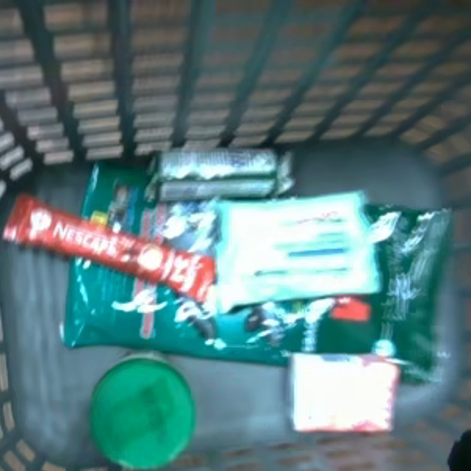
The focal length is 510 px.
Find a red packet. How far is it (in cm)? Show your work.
Position in the image: (46, 227)
Edges: (11, 216), (213, 280)
Apparent span = √((213 − 11)² + (280 − 216)²) = 212 px
Physical span ≈ 15.6 cm
Distance from the camera = focal length × physical span / apparent span = 510 × 15.6 / 212 = 37.5 cm
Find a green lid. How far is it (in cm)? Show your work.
Position in the image: (144, 401)
Edges: (143, 357), (143, 468)
Apparent span = 468 − 357 = 111 px
Physical span ≈ 6.7 cm
Distance from the camera = focal length × physical span / apparent span = 510 × 6.7 / 111 = 30.8 cm
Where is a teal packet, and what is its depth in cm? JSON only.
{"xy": [130, 313], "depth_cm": 37.8}
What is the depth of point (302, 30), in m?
0.25
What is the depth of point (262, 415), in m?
0.40
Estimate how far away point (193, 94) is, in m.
0.30
